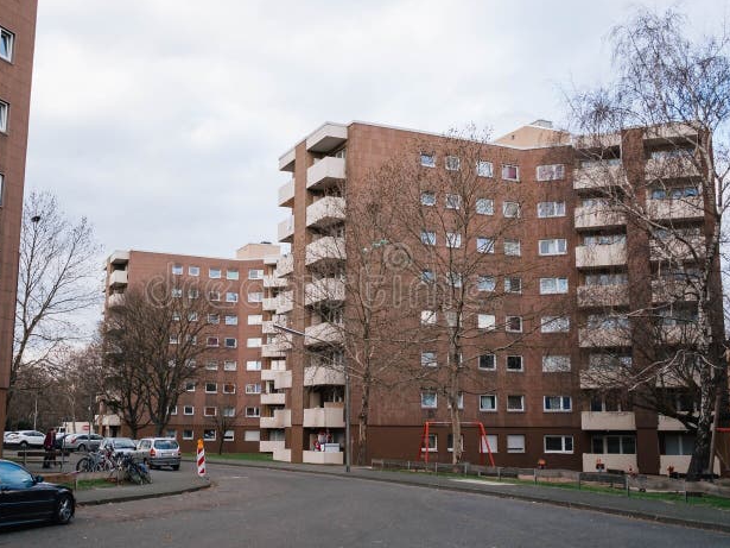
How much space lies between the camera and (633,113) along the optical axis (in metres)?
28.8

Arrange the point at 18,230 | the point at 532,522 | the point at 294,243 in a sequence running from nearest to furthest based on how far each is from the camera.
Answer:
the point at 532,522
the point at 18,230
the point at 294,243

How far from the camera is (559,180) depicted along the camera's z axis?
1230 inches

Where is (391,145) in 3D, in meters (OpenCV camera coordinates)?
(1.63, -8.07, 51.16)

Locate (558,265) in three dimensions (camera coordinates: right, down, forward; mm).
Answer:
(12245, -526, 52064)

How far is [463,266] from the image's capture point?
3747cm

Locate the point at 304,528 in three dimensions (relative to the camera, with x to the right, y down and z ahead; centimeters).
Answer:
(-116, 486, 1544)

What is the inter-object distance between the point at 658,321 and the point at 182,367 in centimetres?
3894

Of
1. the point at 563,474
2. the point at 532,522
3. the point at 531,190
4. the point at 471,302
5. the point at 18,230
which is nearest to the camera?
the point at 532,522

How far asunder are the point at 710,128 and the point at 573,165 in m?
4.90

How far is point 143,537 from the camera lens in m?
13.8

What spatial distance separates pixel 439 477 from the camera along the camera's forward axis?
32776 mm

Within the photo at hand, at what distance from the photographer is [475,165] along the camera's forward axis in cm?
3813

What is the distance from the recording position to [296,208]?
5599cm

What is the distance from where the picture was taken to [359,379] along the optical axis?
4553 cm

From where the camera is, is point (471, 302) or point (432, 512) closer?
point (432, 512)

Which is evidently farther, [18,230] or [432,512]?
[18,230]

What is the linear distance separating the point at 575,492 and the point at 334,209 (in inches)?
1107

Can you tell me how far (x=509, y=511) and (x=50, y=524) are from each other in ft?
34.1

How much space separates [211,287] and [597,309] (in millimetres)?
48799

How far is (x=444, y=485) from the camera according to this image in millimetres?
28479

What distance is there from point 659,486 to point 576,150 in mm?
12207

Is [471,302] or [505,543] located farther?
[471,302]
